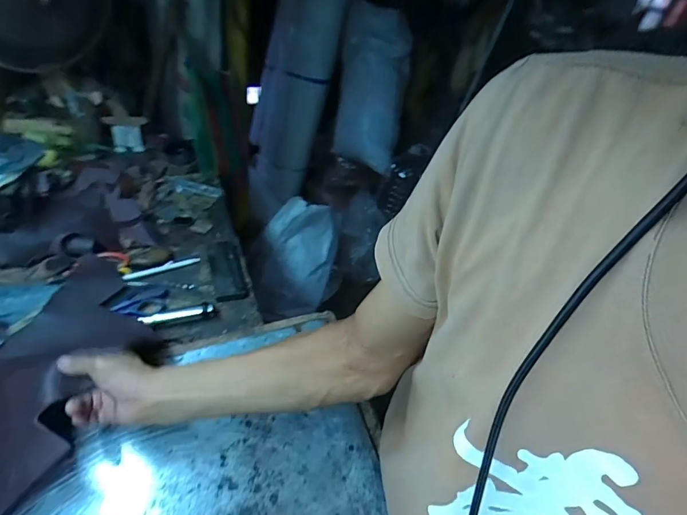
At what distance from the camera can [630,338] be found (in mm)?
177

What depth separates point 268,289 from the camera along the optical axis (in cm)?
138.6

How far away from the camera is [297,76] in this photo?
77.02 inches

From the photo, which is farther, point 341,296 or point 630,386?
point 341,296

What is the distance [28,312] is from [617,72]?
2.573 ft

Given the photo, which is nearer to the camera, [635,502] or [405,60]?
[635,502]

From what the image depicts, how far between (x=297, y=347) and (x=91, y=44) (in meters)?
1.199

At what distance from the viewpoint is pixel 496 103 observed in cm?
23.6

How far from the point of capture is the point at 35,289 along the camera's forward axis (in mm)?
667

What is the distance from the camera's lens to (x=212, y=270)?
29.20 inches

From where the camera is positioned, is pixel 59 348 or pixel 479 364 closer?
pixel 479 364

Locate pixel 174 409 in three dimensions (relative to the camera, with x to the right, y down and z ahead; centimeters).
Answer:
(-18.1, 16.3, 43.2)

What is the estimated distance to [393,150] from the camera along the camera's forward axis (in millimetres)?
2110

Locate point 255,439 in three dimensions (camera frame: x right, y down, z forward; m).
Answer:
(-0.113, 0.234, 0.519)

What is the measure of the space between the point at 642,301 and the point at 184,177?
98.8cm

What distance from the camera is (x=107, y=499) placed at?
0.460 metres

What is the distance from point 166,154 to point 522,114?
1.030 m

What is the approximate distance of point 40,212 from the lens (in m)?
0.763

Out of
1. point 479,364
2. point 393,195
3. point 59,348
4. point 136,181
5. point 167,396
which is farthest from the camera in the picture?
point 393,195

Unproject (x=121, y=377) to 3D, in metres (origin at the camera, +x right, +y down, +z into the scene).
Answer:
(-0.243, 0.132, 0.441)

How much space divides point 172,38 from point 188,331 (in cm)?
74.4

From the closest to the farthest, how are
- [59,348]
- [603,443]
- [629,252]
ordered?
[629,252]
[603,443]
[59,348]

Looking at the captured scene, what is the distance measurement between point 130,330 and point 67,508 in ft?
0.804
